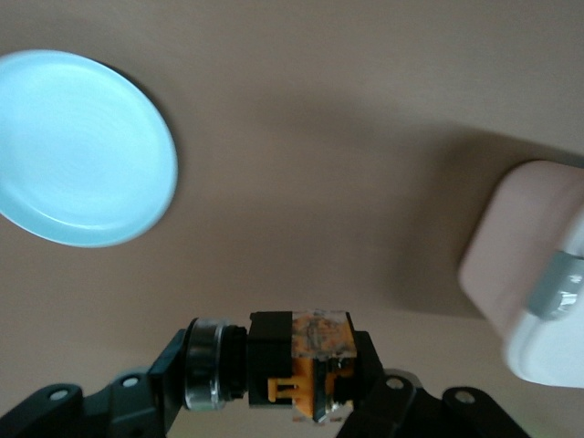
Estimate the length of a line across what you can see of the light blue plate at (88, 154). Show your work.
Physical size ~ 18.2 cm
Opposite edges: (88, 59), (88, 245)
Size in pixels = 245 - 59 = 186 px
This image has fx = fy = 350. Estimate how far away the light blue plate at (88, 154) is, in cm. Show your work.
Distance from the camera = focal length * physical size / size in pixels = 350 * 18.2 / 186 = 34.2 cm
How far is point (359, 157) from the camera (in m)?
0.396
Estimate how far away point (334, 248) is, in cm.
43.9
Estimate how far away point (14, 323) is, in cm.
41.1
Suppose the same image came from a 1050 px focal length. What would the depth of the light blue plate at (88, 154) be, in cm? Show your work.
Distance from the camera = focal length * physical size / size in pixels = 1050 * 18.2 / 186 = 102.7 cm
